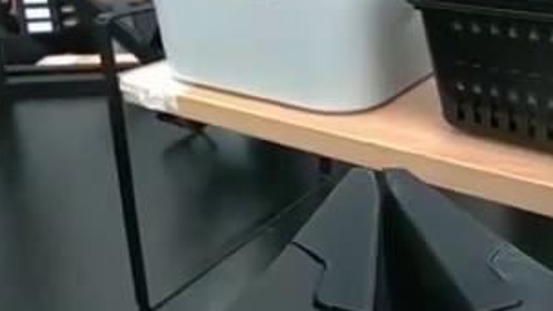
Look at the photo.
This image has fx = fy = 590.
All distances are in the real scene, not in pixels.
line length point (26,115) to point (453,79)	56.7 centimeters
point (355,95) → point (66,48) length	66.8 centimeters
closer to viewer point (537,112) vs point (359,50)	point (537,112)
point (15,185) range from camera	52.6 centimeters
